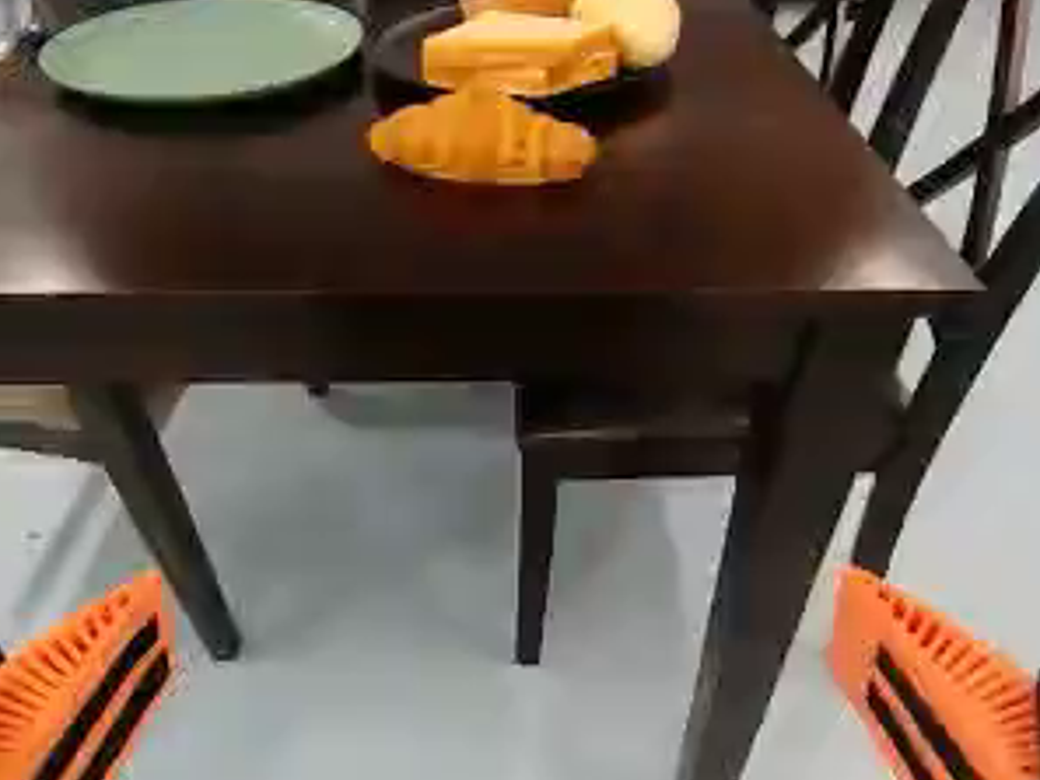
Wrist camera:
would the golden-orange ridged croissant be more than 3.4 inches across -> No.
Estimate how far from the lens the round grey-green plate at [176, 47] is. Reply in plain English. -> Seen from the camera, the round grey-green plate at [176, 47] lies at a depth of 27.0 inches.
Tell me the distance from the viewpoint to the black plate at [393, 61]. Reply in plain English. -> Judging by eye, the black plate at [393, 61] is 25.4 inches from the camera.
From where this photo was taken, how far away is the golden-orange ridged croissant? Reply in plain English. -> The camera's distance to the golden-orange ridged croissant comes out to 19.7 inches.
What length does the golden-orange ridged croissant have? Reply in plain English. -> The longest measurement of the golden-orange ridged croissant is around 5.5 inches.
